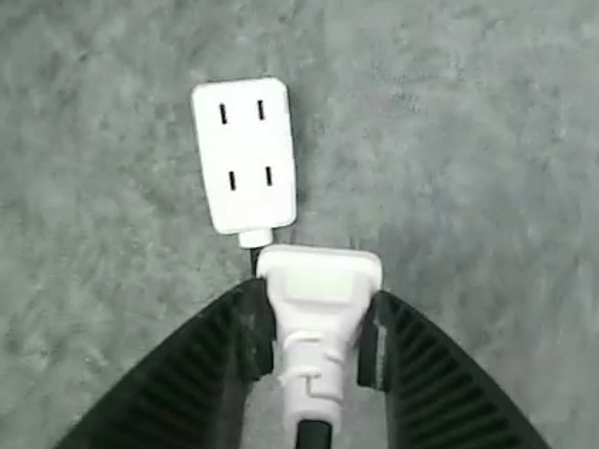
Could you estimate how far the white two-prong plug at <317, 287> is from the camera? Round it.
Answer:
Approximately 0.13 m
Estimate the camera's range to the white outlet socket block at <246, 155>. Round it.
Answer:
Approximately 0.21 m
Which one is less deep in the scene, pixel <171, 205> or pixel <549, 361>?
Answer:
Pixel <171, 205>
